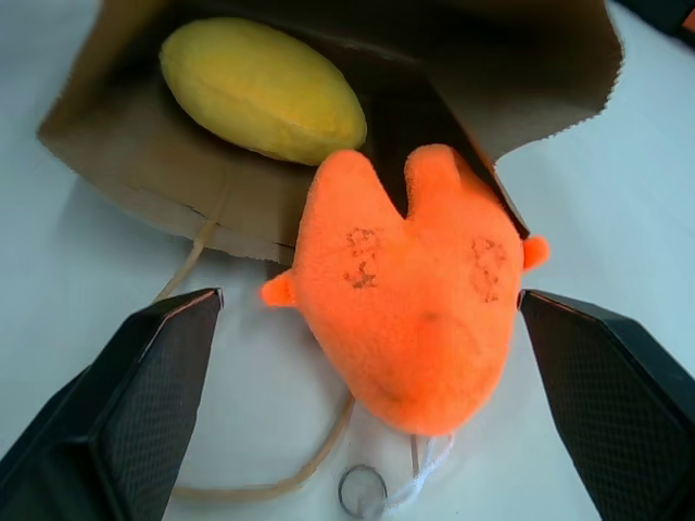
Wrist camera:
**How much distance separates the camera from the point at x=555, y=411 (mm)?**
88 mm from the camera.

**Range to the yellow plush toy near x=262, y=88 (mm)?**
Approximately 180 mm.

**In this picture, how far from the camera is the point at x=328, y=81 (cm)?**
It's about 19.9 cm away.

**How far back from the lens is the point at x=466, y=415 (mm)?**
Its depth is about 128 mm.

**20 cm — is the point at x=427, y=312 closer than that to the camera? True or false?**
true

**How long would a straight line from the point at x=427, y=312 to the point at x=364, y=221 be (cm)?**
~3.8 cm

